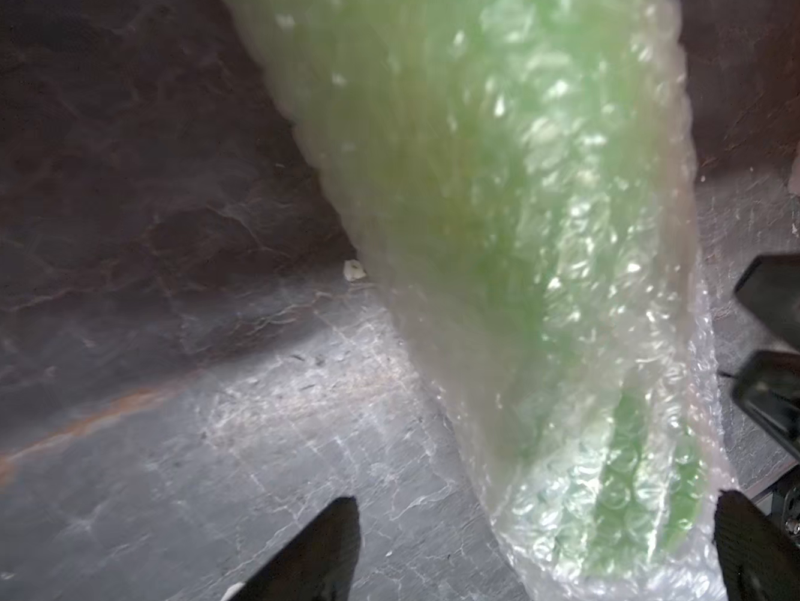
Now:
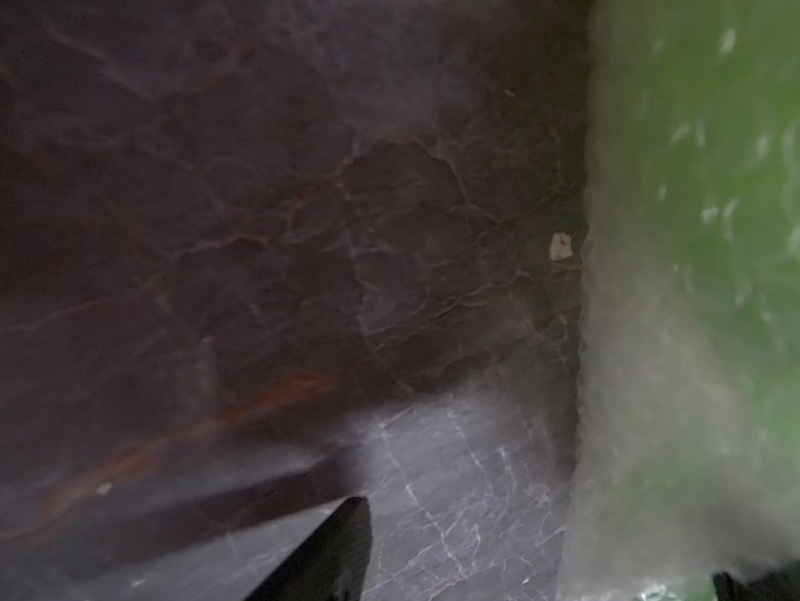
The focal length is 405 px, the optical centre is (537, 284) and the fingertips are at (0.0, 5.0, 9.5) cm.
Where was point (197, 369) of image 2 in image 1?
[43, 393]
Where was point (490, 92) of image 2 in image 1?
[263, 166]
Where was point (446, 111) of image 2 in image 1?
[228, 183]
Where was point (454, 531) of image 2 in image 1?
[306, 512]
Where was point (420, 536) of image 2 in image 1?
[273, 518]
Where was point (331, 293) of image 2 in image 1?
[154, 325]
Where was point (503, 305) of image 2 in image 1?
[311, 320]
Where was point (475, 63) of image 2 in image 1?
[246, 148]
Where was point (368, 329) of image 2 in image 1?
[191, 349]
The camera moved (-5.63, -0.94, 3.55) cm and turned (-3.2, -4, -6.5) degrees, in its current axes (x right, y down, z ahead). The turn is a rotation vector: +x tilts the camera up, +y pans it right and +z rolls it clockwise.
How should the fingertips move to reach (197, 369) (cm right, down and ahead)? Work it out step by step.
Match in image 1: (43, 393)
Lens distortion: small
With the camera's turn undone = (43, 393) rotated by (3.2, 4, 6.5) degrees = (105, 312)
Parallax in x = 105 - 197 = -92 px
Pixels from centre = 105 - 537 = -432 px
Depth = (focal length * move right - pixels from centre * move ahead) / parallax = (405 * (-5.63) - (-432) * 3.55) / (-92) = (-2280.15 - (-1533.6)) / (-92) = -746.55 / (-92) = 8.1 cm
Right of the camera = (x - centre x) * depth / focal length = (197 - 537) * 8.1 / 405 = -6.8 cm
Down from the camera = (y - centre y) * depth / focal length = (369 - 284) * 8.1 / 405 = 1.7 cm
Offset = (right, down, depth) - fingertips = (-6.8, 1.7, 8.1) - (0.0, 5.0, 9.5) = (-6.8, -3.3, -1.4) cm
Between the fingers? no
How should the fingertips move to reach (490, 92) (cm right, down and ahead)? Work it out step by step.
Match in image 1: (263, 166)
Lens distortion: small
With the camera's turn undone = (263, 166) rotated by (3.2, 4, 6.5) degrees = (313, 118)
Parallax in x = 313 - 490 = -177 px
Pixels from centre = 313 - 537 = -224 px
Depth = (focal length * move right - pixels from centre * move ahead) / parallax = (405 * (-5.63) - (-224) * 3.55) / (-177) = (-2280.15 - (-795.2)) / (-177) = -1484.95 / (-177) = 8.4 cm
Right of the camera ~ -1.0 cm
Down from the camera ~ -3.7 cm
Offset = (right, down, depth) - fingertips = (-1.0, -3.7, 8.4) - (0.0, 5.0, 9.5) = (-1.0, -8.7, -1.1) cm
Between the fingers? no
